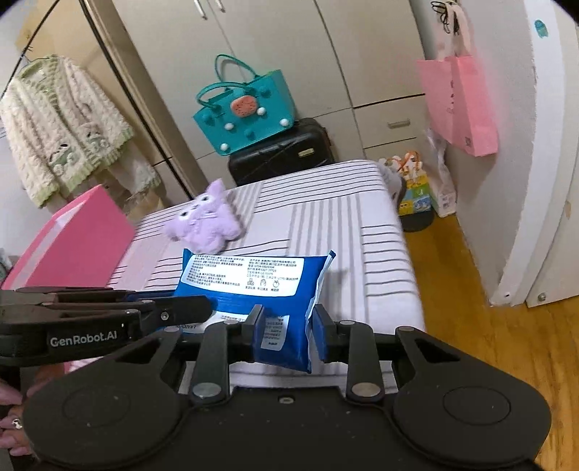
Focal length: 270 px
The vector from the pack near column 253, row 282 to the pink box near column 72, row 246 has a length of 29 cm.
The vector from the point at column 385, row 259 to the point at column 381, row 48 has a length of 97 cm.
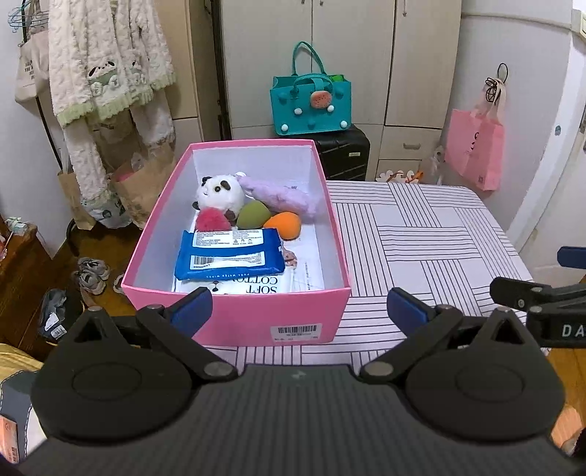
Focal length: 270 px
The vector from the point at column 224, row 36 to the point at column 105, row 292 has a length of 126 cm.
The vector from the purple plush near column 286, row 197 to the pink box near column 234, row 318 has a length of 20 cm.
